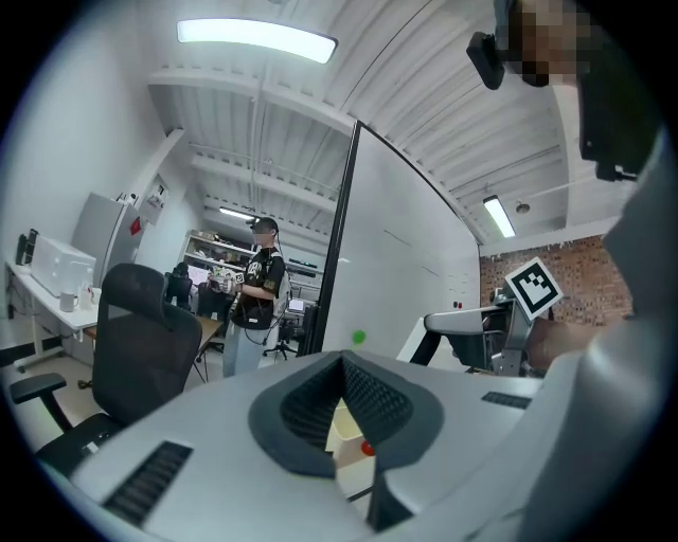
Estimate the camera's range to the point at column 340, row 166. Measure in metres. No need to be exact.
Approx. 2.11 m
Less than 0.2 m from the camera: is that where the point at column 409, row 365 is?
Yes
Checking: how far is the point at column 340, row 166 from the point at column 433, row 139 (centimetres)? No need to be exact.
Approx. 130 cm
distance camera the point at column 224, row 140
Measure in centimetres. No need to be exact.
Approx. 164 cm
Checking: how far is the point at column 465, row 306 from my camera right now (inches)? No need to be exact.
Approx. 29 in
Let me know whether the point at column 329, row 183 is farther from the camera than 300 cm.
No
